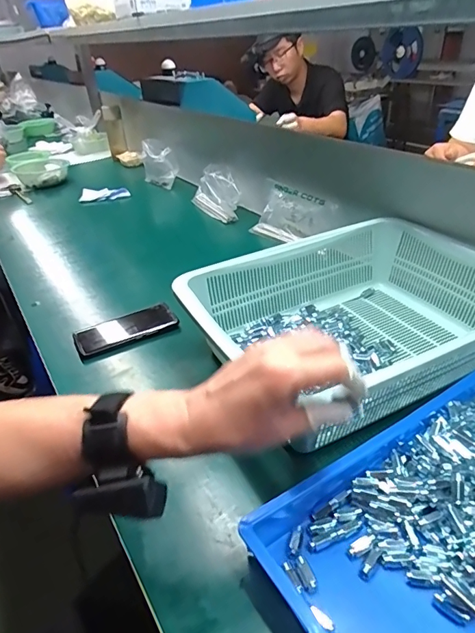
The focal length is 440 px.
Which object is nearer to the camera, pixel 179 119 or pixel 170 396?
pixel 170 396

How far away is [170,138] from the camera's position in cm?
139.5

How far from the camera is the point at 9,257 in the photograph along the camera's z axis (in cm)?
106.3

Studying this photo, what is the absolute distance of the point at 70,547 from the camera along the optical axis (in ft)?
3.93

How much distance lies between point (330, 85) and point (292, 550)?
1929mm

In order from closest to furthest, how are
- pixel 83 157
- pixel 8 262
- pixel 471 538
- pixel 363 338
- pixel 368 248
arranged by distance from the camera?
pixel 471 538, pixel 363 338, pixel 368 248, pixel 8 262, pixel 83 157

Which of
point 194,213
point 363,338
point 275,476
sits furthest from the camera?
point 194,213

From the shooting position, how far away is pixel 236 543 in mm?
421

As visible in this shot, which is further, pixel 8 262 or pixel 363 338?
pixel 8 262

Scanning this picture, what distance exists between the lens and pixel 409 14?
495 millimetres

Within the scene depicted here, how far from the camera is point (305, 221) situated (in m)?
0.93

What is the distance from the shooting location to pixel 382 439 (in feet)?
1.49

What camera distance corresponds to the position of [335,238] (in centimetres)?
72.1

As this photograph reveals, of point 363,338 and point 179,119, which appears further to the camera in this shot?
point 179,119

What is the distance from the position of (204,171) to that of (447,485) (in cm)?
103.2

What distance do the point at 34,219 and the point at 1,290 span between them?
1.136ft

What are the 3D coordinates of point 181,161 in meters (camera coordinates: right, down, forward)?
(-0.173, -0.480, 1.348)

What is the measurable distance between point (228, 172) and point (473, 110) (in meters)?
0.77

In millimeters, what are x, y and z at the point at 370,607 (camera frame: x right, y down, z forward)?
(112, 245, 366)

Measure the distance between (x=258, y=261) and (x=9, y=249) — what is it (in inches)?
29.18

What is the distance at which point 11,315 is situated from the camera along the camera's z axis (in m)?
1.45

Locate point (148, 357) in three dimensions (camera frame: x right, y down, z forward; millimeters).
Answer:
(-143, 65, 699)

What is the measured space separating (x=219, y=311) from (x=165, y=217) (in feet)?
2.59
